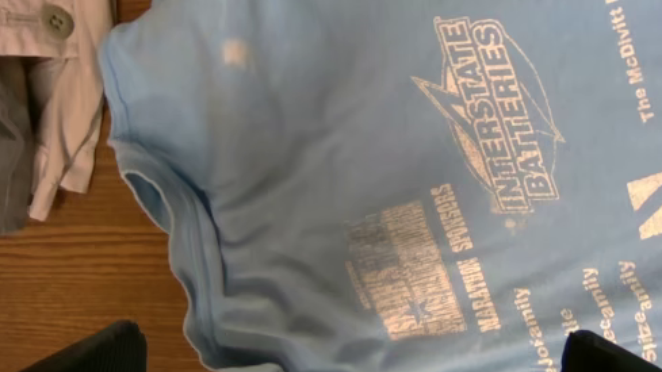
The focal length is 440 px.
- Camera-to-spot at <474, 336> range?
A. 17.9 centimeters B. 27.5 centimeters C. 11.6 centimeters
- B.
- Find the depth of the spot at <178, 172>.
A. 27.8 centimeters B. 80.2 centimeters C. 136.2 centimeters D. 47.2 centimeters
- A.
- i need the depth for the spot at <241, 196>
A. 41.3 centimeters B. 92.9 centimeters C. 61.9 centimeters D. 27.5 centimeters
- D.
